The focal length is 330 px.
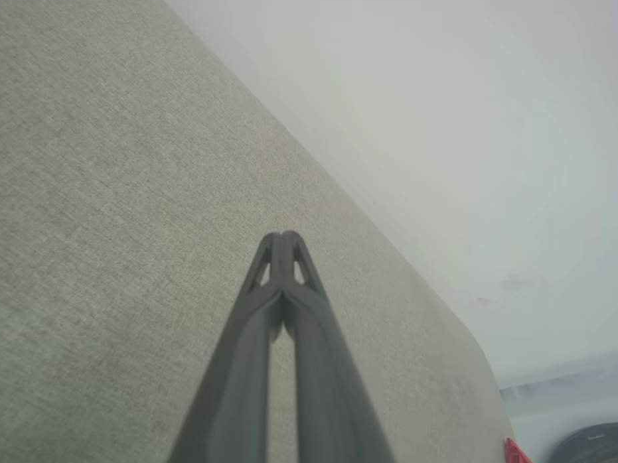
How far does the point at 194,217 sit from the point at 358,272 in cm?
20.5

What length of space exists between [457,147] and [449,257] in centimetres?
29.0

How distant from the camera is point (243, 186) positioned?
0.913 feet

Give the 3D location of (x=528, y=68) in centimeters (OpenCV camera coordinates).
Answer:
(36.3, -26.9, 52.7)

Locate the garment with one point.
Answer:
(516, 454)

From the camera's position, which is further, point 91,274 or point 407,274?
point 407,274

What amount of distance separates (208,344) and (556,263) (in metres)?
0.880

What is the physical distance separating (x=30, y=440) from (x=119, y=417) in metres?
0.034

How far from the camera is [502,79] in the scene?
54.1 cm

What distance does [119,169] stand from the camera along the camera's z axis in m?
0.192

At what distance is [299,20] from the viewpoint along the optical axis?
1.667 ft

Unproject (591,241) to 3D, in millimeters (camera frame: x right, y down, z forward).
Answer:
(636, 22, 737)

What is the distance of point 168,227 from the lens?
0.658 feet

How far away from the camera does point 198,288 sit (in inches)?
7.82

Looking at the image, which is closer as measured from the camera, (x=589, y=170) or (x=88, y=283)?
(x=88, y=283)

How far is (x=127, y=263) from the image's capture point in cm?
17.1

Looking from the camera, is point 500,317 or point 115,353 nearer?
point 115,353

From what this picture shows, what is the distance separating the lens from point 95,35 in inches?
9.04
